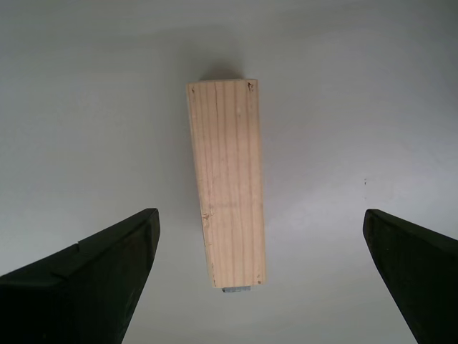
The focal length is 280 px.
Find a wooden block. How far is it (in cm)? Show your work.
Location: (223, 107)
Edges: (197, 185), (261, 180)
Apparent span = √((261 − 197)² + (185 − 180)²) = 64 px
True span ≈ 3.4 cm
Depth = focal length × true span / apparent span = 280 × 3.4 / 64 = 14.9 cm
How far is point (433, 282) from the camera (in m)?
0.073
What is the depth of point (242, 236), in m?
0.164
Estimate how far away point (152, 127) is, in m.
0.200
